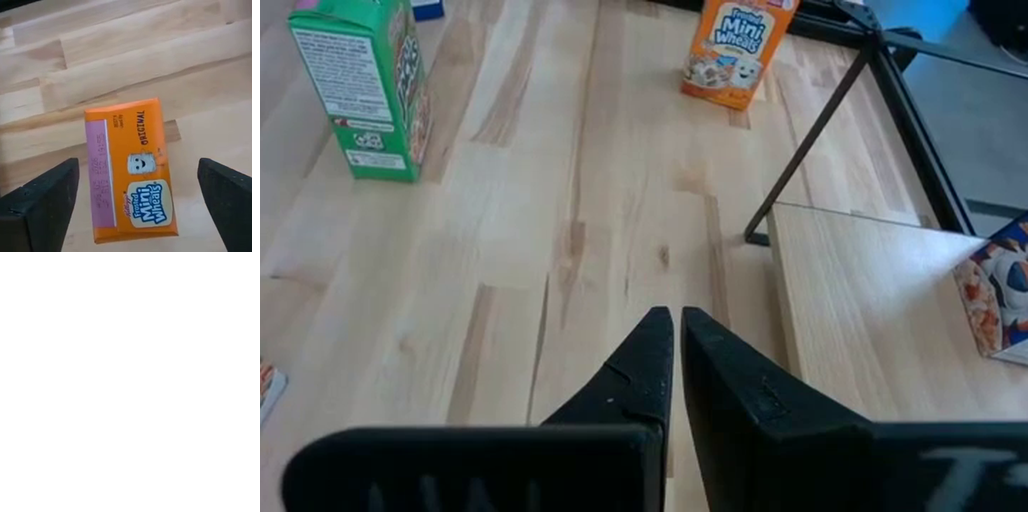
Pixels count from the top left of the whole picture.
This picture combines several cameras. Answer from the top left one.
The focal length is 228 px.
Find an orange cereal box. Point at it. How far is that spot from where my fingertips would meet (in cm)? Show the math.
Where the fingertips would meet: at (139, 167), depth ≈ 11.0 cm
Orange cereal box: at (131, 174), depth ≈ 11.5 cm
Ahead = object depth − fingertip depth = 11.5 − 11.0 = 0.5 cm
Right of the fingertips ≈ -0.4 cm
Down from the fingertips ≈ 0.4 cm
Straight-line distance = √(ahead² + right² + down²) = √(0.5² + (-0.4)² + 0.4²) = 0.8 cm
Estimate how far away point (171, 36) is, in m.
0.256
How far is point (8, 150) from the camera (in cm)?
24.9
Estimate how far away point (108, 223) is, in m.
0.113
